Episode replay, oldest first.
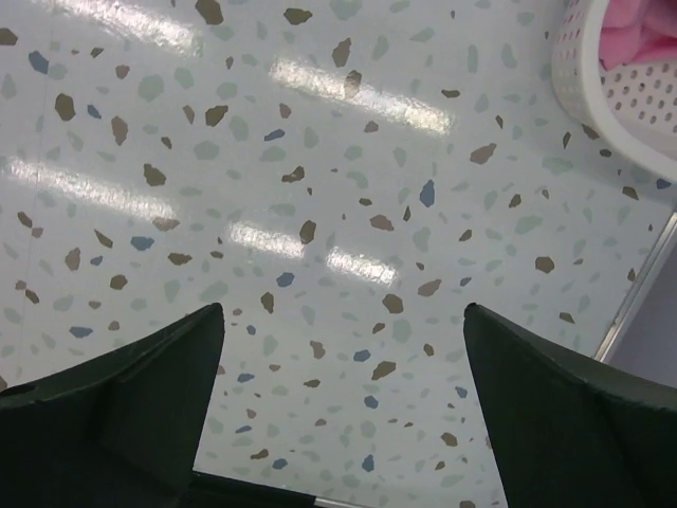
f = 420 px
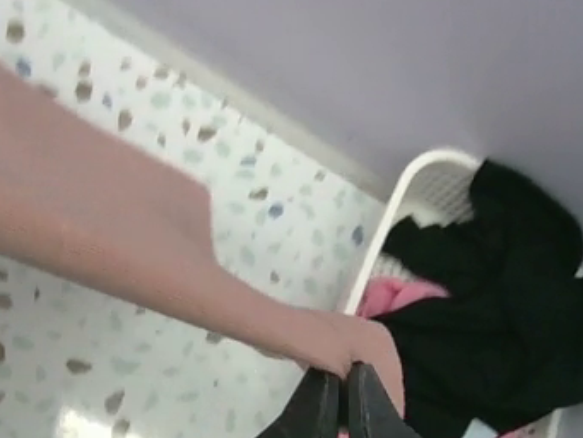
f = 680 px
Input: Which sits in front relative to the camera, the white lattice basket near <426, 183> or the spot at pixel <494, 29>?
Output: spot at pixel <494, 29>
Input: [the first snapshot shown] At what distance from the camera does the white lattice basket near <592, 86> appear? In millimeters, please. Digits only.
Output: 235
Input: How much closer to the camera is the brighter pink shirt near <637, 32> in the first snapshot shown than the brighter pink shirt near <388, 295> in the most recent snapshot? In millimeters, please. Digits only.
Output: 369
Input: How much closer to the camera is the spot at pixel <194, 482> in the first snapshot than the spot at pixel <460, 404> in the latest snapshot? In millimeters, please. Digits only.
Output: 159
